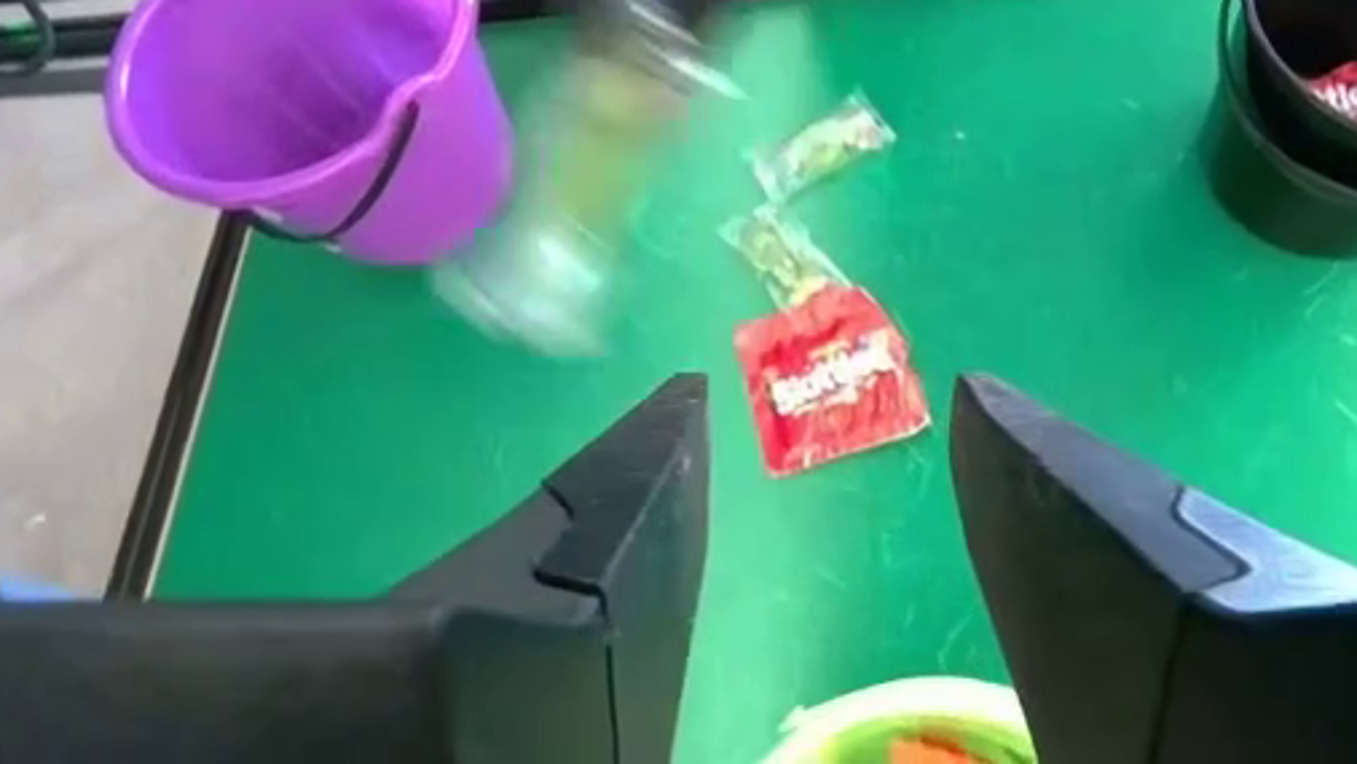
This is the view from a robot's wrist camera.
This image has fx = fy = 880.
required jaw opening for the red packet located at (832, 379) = 7.8 cm
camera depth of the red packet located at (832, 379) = 41.3 cm
